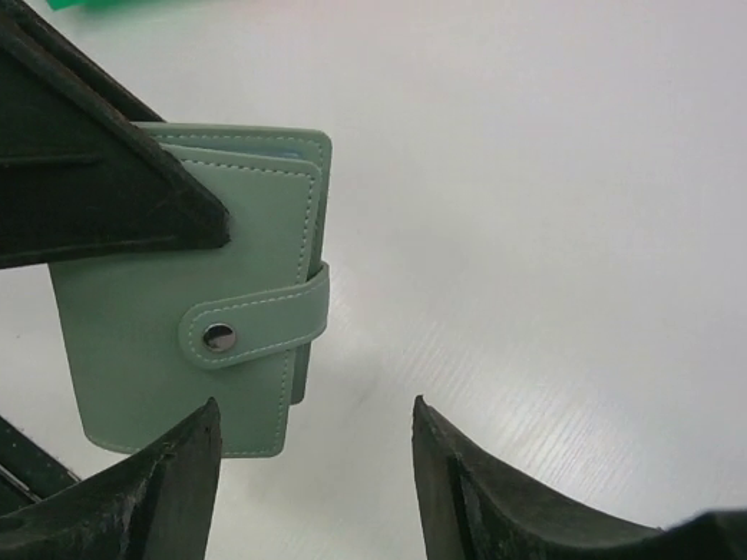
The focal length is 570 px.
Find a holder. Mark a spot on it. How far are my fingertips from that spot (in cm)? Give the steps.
Where the fingertips would meet: pixel (314, 421), depth: about 14.9 cm
Holder: pixel (148, 330), depth: about 17.0 cm
Ahead = object depth - fingertip depth = 17.0 - 14.9 = 2.1 cm
Right of the fingertips: about -5.1 cm
Down from the fingertips: about -2.5 cm
Total distance = sqrt(ahead^2 + right^2 + down^2) = sqrt(2.1^2 + (-5.1)^2 + (-2.5)^2) = 6.1 cm
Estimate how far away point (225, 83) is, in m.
0.431
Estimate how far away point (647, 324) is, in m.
0.381
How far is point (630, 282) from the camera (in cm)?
38.5
